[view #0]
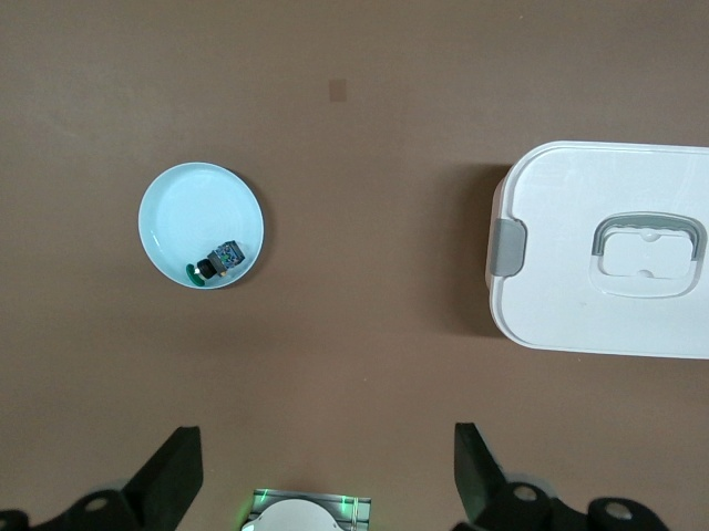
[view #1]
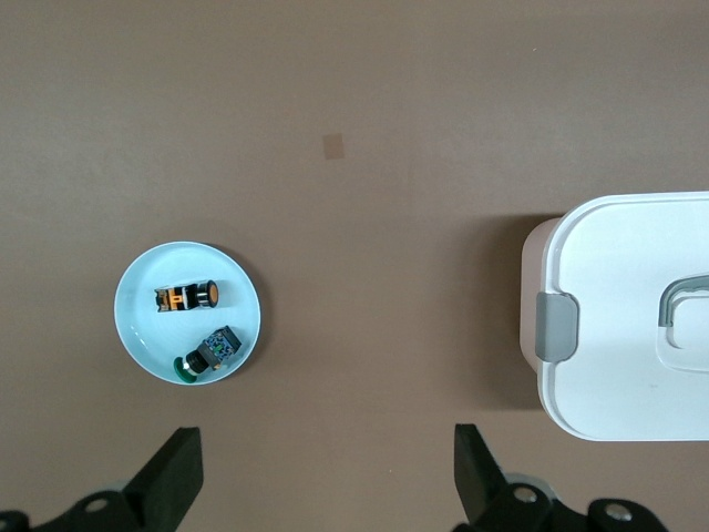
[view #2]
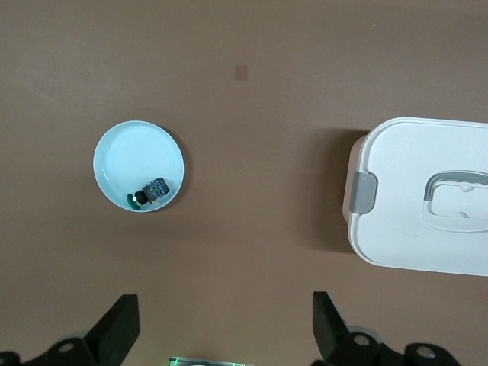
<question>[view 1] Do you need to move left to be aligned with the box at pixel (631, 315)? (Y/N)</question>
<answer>N.</answer>
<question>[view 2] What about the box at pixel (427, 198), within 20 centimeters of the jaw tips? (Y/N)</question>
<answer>N.</answer>
